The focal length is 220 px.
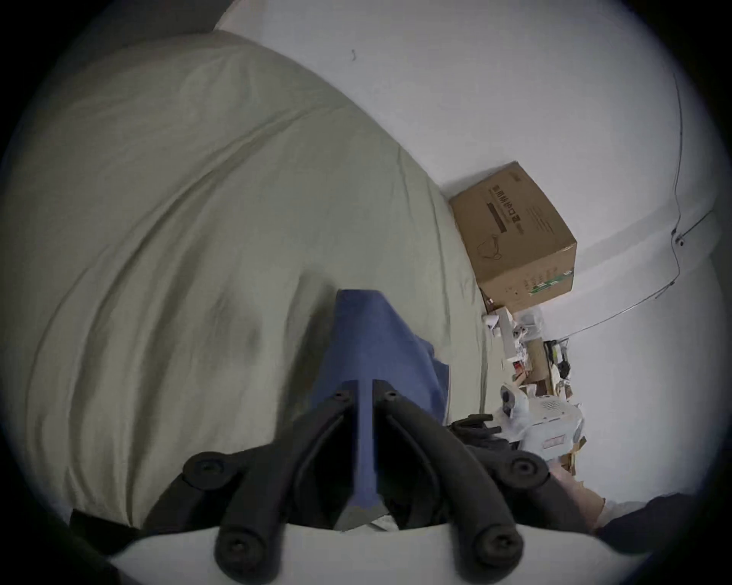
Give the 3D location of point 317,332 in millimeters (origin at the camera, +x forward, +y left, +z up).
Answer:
(197, 46, -37)

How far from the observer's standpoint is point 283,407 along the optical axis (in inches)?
5.71

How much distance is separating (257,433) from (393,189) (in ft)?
1.778

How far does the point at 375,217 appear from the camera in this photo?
369mm

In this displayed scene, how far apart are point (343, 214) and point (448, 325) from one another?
309 mm

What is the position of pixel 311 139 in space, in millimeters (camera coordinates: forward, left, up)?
(316, 97, 274)

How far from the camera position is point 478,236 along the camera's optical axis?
3.151ft

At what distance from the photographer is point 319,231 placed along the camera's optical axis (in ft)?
0.813

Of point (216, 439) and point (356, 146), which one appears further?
point (356, 146)

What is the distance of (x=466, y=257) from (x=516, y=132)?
2.518 feet

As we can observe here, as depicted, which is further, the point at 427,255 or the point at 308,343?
the point at 427,255

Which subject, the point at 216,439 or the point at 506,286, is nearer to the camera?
the point at 216,439

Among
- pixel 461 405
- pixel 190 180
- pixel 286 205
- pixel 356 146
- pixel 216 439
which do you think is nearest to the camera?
pixel 216 439

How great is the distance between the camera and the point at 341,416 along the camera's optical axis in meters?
0.078

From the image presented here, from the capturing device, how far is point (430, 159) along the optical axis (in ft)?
3.126

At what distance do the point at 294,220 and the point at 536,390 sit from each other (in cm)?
201.6

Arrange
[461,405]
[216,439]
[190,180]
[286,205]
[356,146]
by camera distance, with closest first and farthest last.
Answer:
[216,439], [190,180], [286,205], [461,405], [356,146]

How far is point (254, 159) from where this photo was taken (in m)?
0.207

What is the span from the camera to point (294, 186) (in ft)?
0.801

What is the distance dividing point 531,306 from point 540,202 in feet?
2.032

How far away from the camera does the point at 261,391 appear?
0.453 ft

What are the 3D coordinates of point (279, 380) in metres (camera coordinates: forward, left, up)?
(0.152, 0.068, -0.068)

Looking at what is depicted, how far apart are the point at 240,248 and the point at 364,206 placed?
0.241 metres
